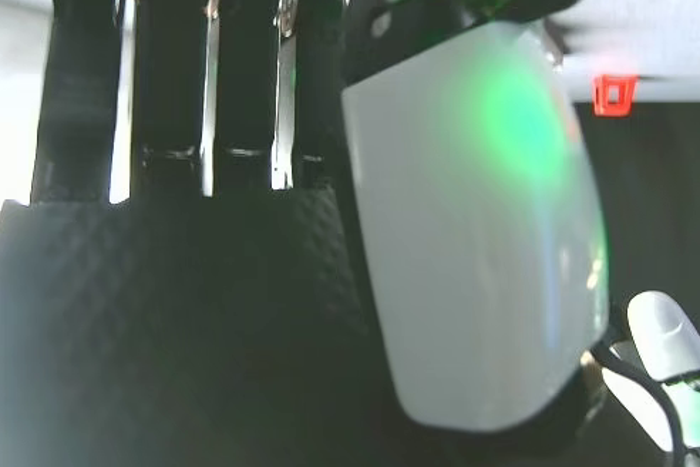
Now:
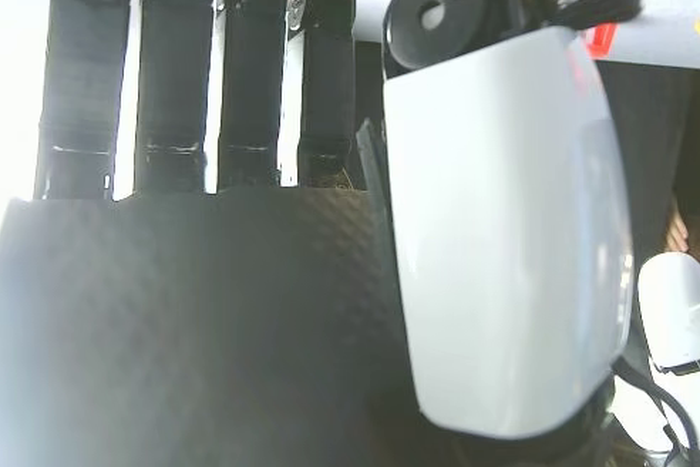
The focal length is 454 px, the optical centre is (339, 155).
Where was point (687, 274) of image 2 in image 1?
[660, 307]
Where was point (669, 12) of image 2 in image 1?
[680, 70]
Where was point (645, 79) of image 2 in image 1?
out of view
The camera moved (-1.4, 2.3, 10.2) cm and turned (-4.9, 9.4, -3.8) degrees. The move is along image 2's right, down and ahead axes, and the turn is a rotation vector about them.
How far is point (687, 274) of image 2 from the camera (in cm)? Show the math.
In image 1: (660, 307)
Lens distortion: too large to triangulate
Estimated depth ≈ 19.8 cm
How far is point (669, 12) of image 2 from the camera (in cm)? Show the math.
In image 1: (680, 70)
Lens distortion: too large to triangulate
Estimated depth ≈ 37.3 cm
